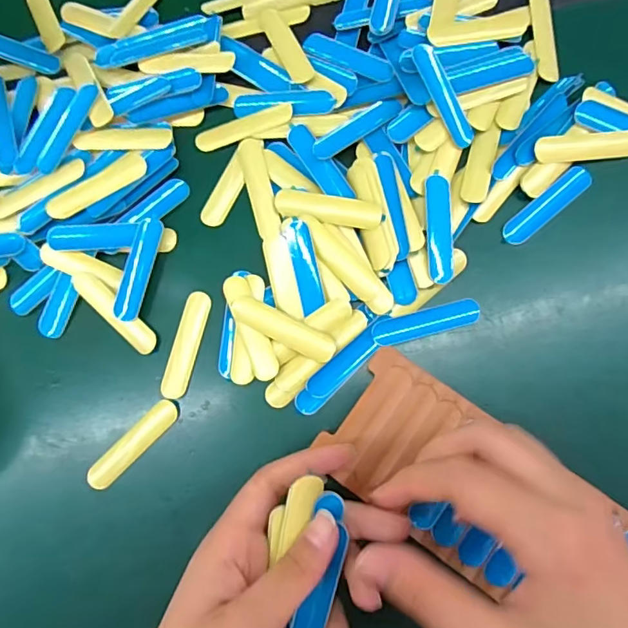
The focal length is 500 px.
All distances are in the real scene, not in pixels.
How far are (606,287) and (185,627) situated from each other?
0.271m

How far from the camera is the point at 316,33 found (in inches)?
12.45

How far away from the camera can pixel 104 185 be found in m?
0.310

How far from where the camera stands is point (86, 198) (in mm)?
308

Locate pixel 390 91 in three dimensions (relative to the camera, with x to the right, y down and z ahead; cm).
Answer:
(4.6, -13.5, 30.0)

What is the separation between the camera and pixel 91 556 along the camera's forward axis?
28.7cm

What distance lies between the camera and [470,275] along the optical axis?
0.943 feet

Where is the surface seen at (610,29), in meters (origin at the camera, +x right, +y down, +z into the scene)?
(0.182, -0.174, 0.299)

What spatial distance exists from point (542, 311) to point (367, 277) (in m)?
0.102

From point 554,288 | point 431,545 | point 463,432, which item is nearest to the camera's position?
point 463,432

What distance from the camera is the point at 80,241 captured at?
11.90 inches

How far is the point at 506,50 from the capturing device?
0.293 metres

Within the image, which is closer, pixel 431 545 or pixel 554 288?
pixel 431 545

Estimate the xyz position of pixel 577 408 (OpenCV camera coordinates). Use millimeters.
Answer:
(147, 52, 274)

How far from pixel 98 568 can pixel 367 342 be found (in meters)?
0.197

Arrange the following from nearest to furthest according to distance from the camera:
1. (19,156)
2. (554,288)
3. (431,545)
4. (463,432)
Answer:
(463,432), (431,545), (554,288), (19,156)

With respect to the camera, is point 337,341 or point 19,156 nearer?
point 337,341

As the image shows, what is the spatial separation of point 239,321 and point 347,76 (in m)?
0.163

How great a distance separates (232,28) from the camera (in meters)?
0.321

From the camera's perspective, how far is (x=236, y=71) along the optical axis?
0.310 m

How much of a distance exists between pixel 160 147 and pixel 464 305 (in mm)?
206

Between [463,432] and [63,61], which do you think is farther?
[63,61]

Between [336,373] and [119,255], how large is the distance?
5.82 inches
